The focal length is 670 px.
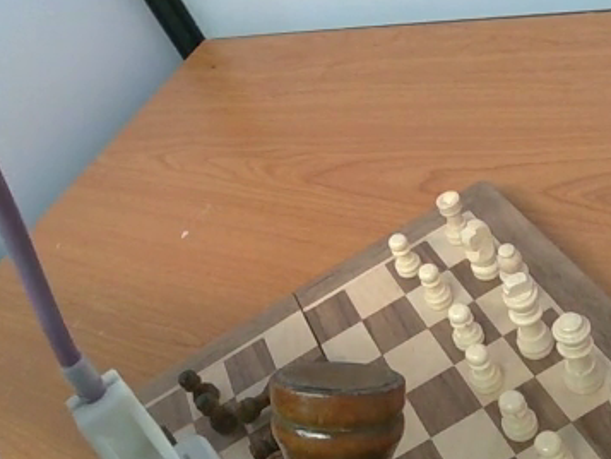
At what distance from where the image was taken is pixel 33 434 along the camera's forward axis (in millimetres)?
487

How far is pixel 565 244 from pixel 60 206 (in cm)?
52.2

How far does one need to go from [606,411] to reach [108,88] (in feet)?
2.319

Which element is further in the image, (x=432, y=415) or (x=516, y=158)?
(x=516, y=158)

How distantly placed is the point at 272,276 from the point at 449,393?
193 mm

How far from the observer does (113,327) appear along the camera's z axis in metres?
0.534

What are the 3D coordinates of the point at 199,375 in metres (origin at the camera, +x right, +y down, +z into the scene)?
(-0.062, 0.086, 0.389)

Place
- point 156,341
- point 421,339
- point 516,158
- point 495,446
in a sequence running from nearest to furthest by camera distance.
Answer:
point 495,446
point 421,339
point 516,158
point 156,341

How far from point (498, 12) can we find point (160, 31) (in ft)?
1.465

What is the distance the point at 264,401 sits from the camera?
0.374 m

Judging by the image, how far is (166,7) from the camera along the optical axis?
33.93 inches

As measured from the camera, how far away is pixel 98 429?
0.706 ft

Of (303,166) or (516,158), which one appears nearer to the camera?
(516,158)

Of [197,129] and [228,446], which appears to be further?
[197,129]

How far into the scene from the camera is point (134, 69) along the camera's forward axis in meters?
0.861

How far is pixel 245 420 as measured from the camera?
37.0 centimetres

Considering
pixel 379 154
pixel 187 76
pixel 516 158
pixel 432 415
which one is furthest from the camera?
pixel 187 76

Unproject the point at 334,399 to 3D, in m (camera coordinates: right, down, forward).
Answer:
(0.004, 0.021, 0.079)

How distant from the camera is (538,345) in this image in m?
0.319

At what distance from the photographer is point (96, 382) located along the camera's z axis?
0.224 meters

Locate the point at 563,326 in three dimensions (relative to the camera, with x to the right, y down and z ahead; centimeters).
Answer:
(11.0, 4.1, 27.7)

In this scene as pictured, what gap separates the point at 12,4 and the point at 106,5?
116mm

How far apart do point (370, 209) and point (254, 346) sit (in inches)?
5.65
